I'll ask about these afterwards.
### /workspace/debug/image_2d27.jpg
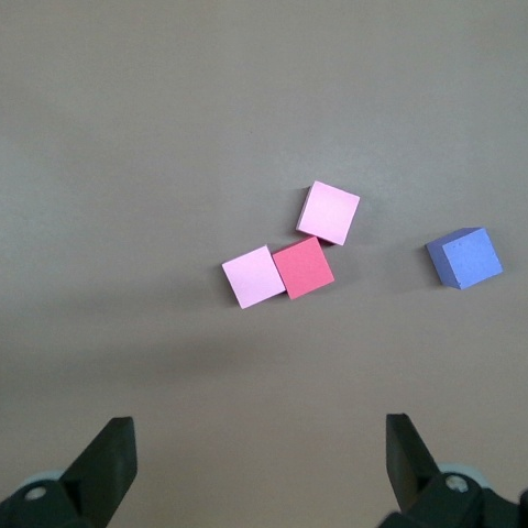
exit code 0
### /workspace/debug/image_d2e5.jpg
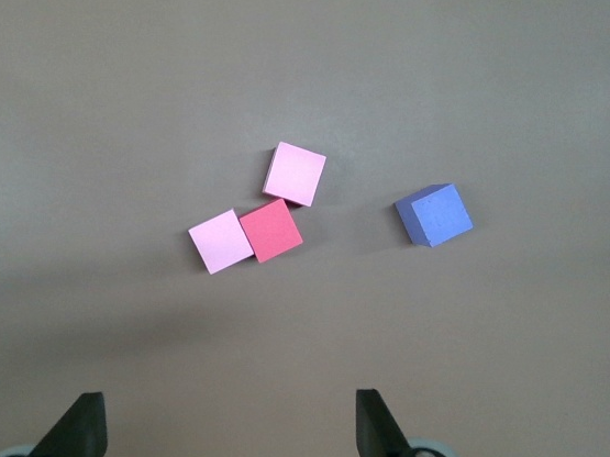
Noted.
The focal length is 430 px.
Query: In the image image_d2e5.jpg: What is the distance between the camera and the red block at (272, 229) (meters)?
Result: 0.51 meters
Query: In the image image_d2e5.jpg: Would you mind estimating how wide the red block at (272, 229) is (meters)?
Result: 0.06 meters
